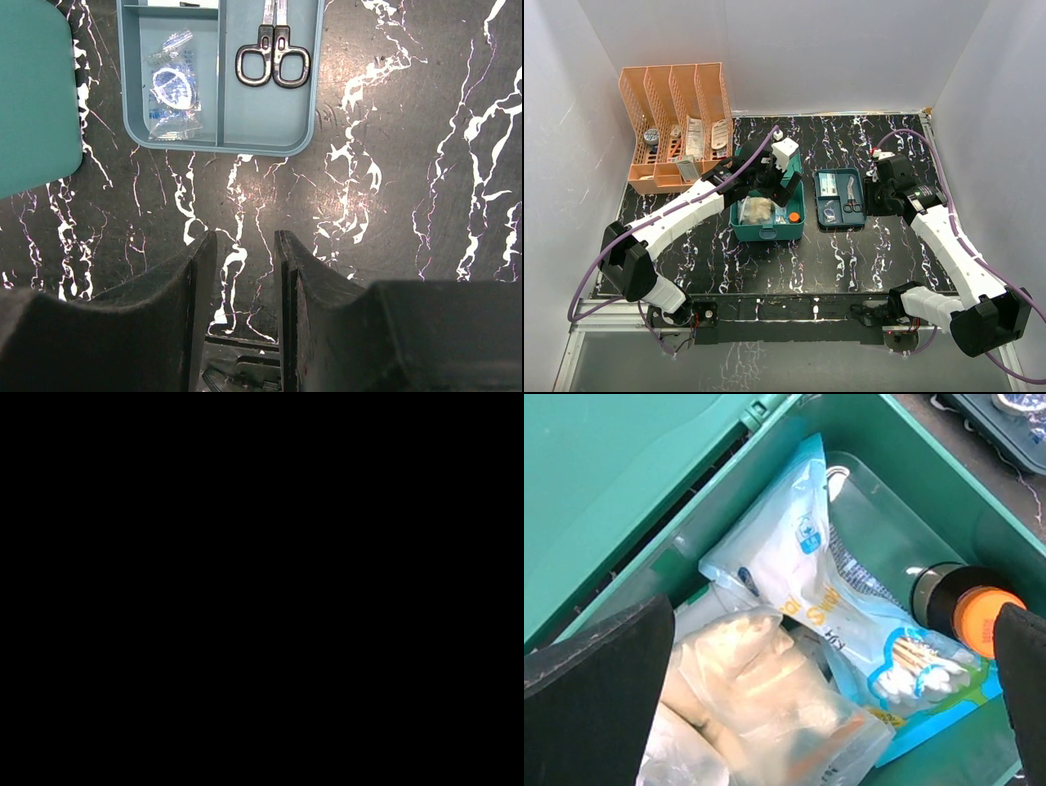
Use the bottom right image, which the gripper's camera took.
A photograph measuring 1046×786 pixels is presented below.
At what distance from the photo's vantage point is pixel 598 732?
11.2 cm

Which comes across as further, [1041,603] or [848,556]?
[848,556]

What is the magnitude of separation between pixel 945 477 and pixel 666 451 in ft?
0.368

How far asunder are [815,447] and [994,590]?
3.95 inches

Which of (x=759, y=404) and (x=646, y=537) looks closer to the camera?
(x=759, y=404)

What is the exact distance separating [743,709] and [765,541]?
7.6 cm

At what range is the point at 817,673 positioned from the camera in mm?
266

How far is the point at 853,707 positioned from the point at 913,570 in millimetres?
100

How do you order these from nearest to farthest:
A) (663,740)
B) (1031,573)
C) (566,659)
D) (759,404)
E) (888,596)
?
(566,659)
(759,404)
(1031,573)
(663,740)
(888,596)

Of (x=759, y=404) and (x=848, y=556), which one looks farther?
(x=848, y=556)

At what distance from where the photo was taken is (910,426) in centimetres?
18.9

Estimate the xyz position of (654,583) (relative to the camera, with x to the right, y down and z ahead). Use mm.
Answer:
(-58, -4, 250)

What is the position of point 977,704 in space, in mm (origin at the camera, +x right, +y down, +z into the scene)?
(92, 55, 257)

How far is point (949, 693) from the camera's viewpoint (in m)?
0.258

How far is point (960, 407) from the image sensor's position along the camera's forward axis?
0.288m

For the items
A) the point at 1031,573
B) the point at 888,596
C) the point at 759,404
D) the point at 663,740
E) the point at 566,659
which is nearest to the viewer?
the point at 566,659

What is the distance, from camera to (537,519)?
24.4 cm

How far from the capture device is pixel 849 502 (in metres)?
0.315

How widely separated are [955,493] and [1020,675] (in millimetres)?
109

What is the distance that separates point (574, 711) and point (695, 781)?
16.0 centimetres

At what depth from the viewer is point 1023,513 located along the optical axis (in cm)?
30.9

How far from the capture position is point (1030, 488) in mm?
307

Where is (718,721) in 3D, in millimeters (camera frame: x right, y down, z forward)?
(-30, 60, 261)
